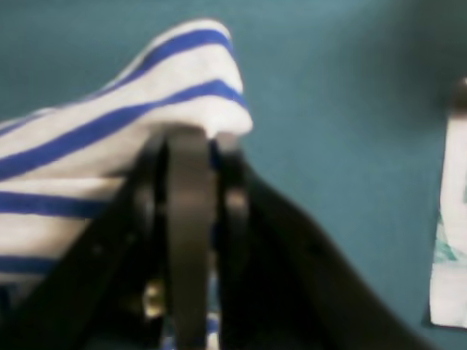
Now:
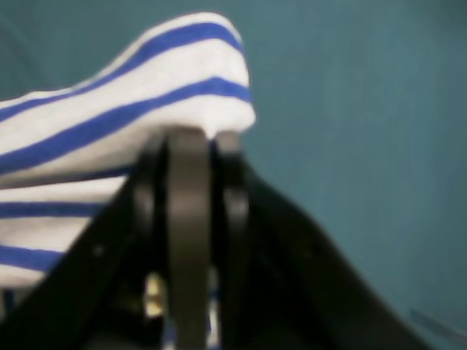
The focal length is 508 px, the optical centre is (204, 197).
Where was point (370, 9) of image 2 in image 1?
[298, 121]
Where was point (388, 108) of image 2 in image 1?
[316, 210]
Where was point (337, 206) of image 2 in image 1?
hidden
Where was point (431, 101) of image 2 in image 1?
[351, 204]
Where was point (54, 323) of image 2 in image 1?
on the gripper
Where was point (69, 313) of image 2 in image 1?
on the gripper
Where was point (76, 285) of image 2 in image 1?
on the gripper
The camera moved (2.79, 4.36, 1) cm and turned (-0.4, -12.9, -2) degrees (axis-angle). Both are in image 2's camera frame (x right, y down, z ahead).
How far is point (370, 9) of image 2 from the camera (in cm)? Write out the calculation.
Match in image 1: (298, 121)
Lens distortion: small
Without the rotation = (298, 121) rotated by (0.4, 12.9, 2) degrees = (427, 117)
Parallax in y = 117 - 9 = 108 px
Pixels from centre = 117 - 197 = -80 px
Depth = (focal length · move down - pixels from centre · move ahead) / parallax = (508 · 4.36 - (-80) · 1) / 108 = (2214.88 - (-80)) / 108 = 2294.88 / 108 = 21.2 cm
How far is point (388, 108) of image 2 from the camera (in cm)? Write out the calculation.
Match in image 1: (316, 210)
Lens distortion: small
Without the rotation = (316, 210) rotated by (0.4, 12.9, 2) degrees = (444, 214)
Parallax in y = 214 - 108 = 106 px
Pixels from centre = 214 - 197 = 17 px
Depth = (focal length · move down - pixels from centre · move ahead) / parallax = (508 · 4.36 - 17 · 1) / 106 = (2214.88 - 17) / 106 = 2197.88 / 106 = 20.7 cm
